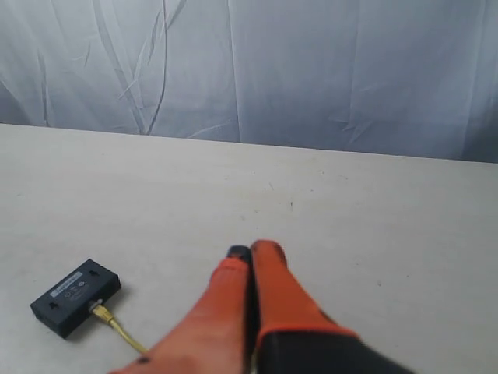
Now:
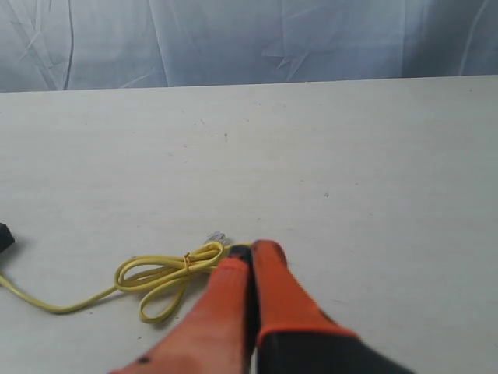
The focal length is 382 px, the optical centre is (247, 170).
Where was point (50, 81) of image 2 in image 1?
[140, 120]
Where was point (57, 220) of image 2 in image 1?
[153, 272]
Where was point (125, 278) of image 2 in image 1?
hidden
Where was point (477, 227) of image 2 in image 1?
out of view
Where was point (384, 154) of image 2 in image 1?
[436, 247]
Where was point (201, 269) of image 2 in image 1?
hidden
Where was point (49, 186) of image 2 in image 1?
[145, 237]
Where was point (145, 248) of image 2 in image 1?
hidden
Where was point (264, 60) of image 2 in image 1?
[330, 123]
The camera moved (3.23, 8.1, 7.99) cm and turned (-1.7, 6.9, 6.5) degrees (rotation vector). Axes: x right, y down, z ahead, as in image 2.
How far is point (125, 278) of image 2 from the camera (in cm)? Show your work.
Match in image 1: hidden, so can't triangulate
Estimated depth ≈ 32.9 cm
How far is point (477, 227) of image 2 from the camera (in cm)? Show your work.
Match in image 1: out of view, so can't triangulate
Estimated depth ≈ 35.8 cm
